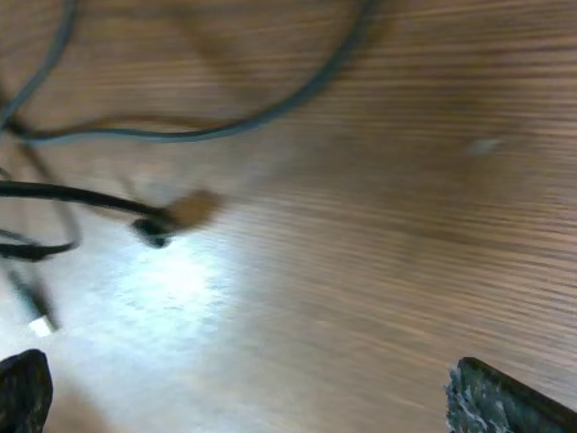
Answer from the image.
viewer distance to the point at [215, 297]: 7.4 in
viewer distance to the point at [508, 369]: 5.3 in
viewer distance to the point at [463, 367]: 3.7 in
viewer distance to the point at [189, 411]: 8.5 in
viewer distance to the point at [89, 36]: 7.5 in
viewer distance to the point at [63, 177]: 8.9 in
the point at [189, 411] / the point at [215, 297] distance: 3.0 in
